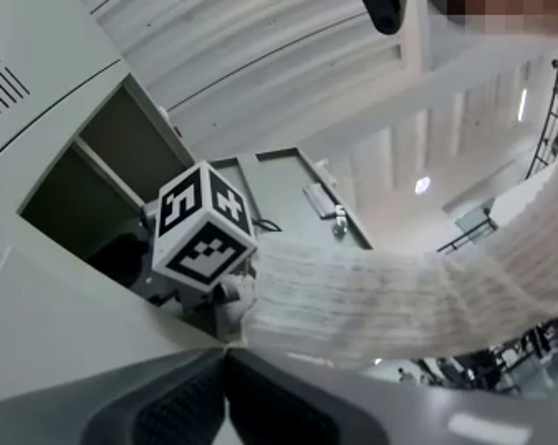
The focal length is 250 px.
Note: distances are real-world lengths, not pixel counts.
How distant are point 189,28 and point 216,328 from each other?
1.496 meters

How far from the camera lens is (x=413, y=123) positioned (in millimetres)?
4219

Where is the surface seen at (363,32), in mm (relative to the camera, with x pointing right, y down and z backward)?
(607, -1229, -1429)

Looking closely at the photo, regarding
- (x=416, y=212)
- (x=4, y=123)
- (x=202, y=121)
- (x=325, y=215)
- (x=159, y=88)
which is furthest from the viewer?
(x=416, y=212)

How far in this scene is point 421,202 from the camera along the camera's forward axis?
19.313 ft

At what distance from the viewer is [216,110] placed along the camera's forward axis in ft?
4.842

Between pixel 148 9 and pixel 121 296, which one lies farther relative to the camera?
pixel 148 9

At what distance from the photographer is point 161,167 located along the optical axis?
51.2cm

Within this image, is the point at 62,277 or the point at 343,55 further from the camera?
the point at 343,55

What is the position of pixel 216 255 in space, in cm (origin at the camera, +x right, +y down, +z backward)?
(-5.1, 2.8, -19.9)

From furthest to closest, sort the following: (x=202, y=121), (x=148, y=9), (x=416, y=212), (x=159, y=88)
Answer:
(x=416, y=212), (x=202, y=121), (x=159, y=88), (x=148, y=9)

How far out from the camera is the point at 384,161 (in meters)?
4.680

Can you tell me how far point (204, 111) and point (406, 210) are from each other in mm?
5893

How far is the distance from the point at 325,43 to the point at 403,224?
5.567 meters

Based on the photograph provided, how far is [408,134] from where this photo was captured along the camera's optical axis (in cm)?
435.9

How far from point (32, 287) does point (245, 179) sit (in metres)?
0.443

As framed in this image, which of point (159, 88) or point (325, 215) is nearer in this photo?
point (325, 215)

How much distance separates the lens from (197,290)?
0.724ft

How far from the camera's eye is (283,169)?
0.555m

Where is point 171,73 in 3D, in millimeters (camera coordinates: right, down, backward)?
(-586, -878, -1227)

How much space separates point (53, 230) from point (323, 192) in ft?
1.559

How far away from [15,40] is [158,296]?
0.896ft

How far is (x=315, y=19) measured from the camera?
1.289 meters
